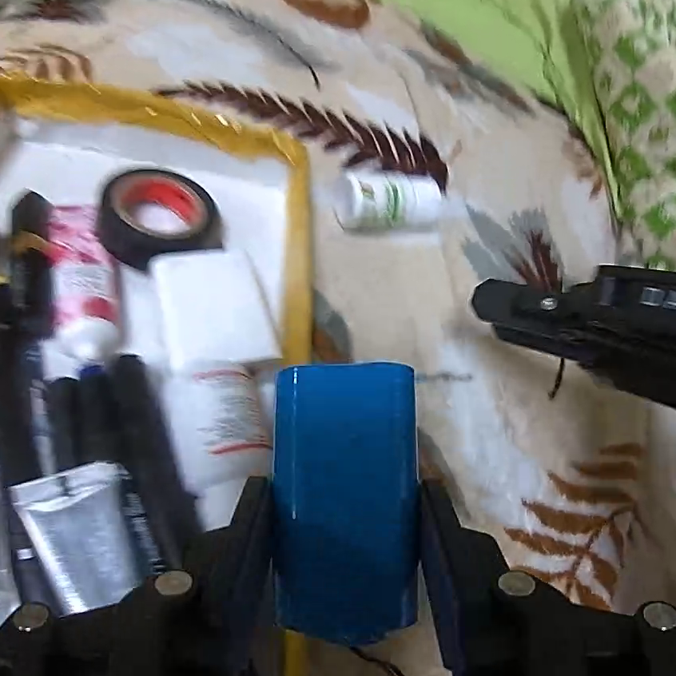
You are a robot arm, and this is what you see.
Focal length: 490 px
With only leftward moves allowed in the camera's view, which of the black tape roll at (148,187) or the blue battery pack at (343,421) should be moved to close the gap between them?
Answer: the blue battery pack
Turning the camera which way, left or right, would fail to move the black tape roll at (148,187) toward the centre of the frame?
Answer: right
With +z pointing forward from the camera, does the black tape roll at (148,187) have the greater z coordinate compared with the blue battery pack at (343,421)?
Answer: yes
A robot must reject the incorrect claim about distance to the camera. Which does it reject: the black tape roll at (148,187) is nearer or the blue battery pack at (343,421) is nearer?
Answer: the black tape roll is nearer
